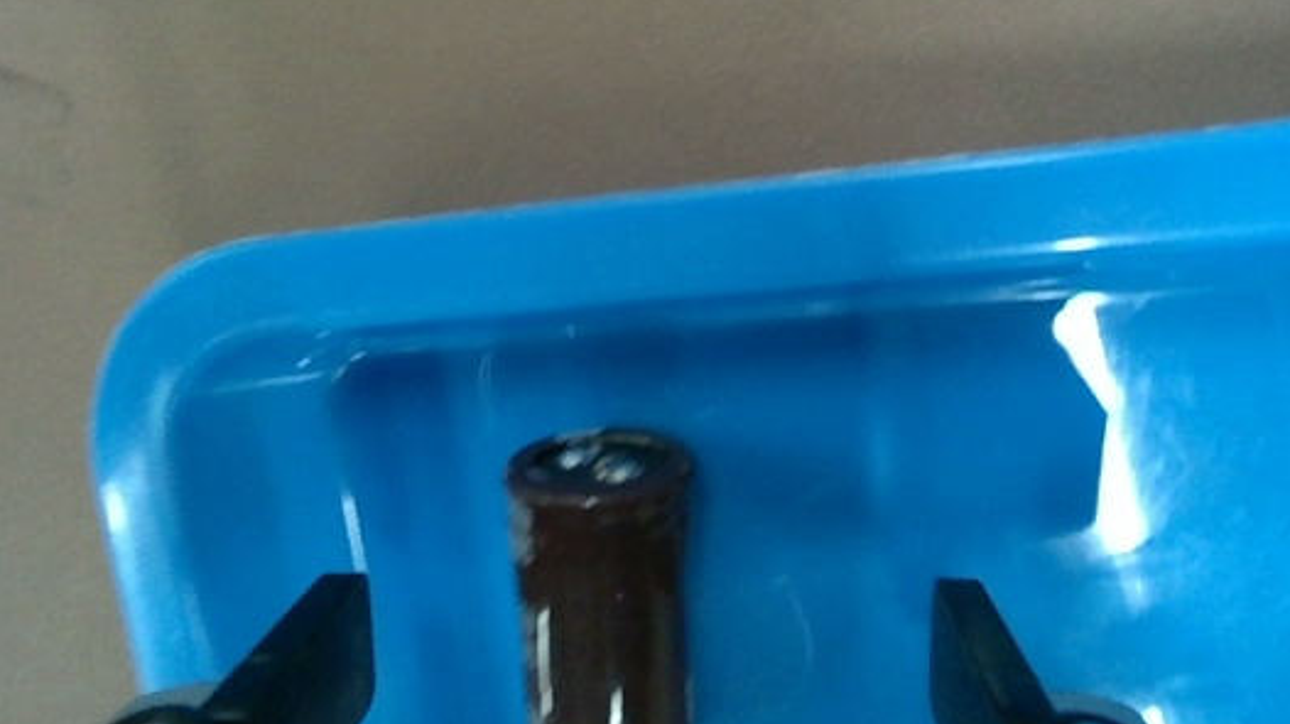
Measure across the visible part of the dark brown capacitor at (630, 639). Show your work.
Real span ≈ 2.5 cm
Edges: (526, 641), (688, 638)
Span in the image = sqrt((688 - 526)^2 + (641 - 638)^2) = 162 px
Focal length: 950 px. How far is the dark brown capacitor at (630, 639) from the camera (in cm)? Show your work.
Depth = focal length * real span / span in the image = 950 * 2.5 / 162 = 14.7 cm
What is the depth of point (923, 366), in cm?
15.2
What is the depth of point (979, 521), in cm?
15.5
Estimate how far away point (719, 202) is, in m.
0.122
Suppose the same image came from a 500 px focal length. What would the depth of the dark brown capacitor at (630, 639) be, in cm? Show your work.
Depth = focal length * real span / span in the image = 500 * 2.5 / 162 = 7.7 cm
